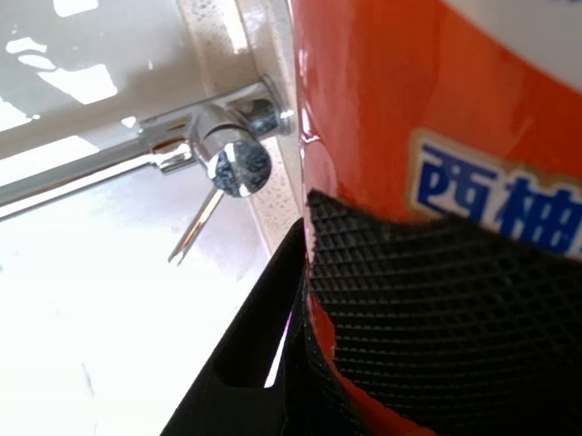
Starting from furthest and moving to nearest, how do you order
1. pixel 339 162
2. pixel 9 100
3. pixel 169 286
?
pixel 169 286 → pixel 9 100 → pixel 339 162

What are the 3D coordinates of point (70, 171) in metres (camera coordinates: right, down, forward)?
(-0.161, -0.034, 0.442)

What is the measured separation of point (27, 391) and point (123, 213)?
0.728ft

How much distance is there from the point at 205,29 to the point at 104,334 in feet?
1.069

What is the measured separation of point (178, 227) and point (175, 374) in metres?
0.199

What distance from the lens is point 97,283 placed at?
56.6 centimetres

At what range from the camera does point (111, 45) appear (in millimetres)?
466

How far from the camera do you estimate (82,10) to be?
449 millimetres

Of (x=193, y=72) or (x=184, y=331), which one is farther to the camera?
(x=184, y=331)

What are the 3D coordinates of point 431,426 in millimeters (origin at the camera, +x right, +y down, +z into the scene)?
(20, 29, 72)

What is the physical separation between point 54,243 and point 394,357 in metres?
0.513

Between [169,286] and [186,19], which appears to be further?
[169,286]

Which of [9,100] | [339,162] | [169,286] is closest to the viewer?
[339,162]

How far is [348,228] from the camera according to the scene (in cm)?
6.5

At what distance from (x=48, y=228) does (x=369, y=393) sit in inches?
19.66

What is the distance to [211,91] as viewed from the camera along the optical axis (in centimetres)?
50.7

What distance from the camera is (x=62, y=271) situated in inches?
21.54

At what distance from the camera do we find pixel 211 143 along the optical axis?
0.411 meters

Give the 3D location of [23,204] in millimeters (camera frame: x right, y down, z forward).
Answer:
(-192, -9, 438)

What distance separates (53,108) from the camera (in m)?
0.471

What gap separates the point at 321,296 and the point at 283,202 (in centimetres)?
50.5

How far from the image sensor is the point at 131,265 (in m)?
0.569
